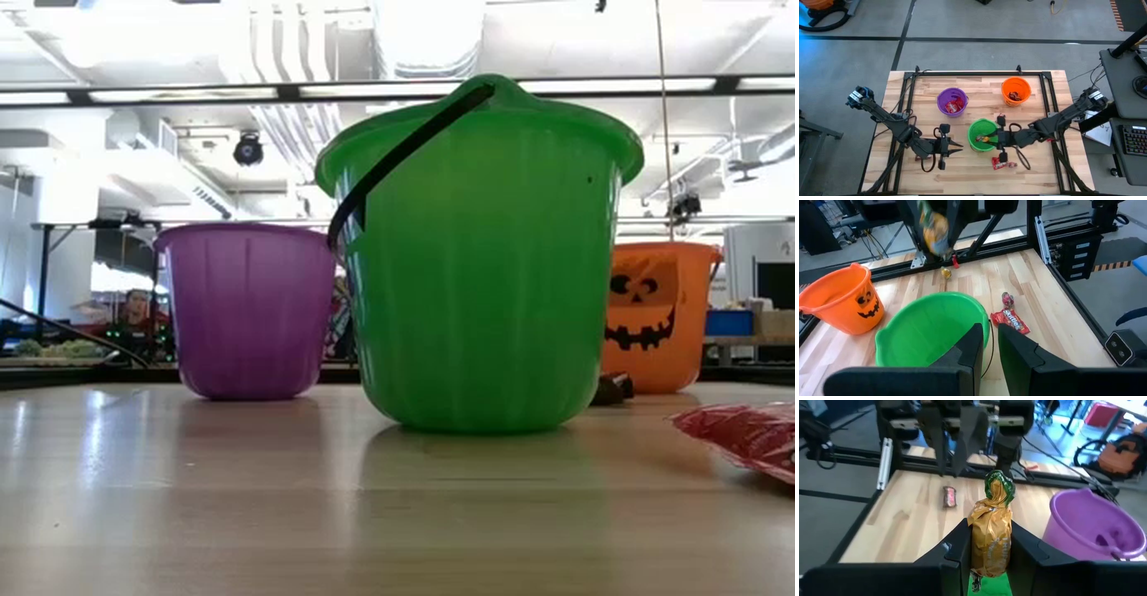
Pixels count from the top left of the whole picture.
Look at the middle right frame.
To bring the tool in line with the red packet @ 1011,320, nudge it right.
From where the picture was taken, the red packet @ 1011,320 is about 39.0 cm away.
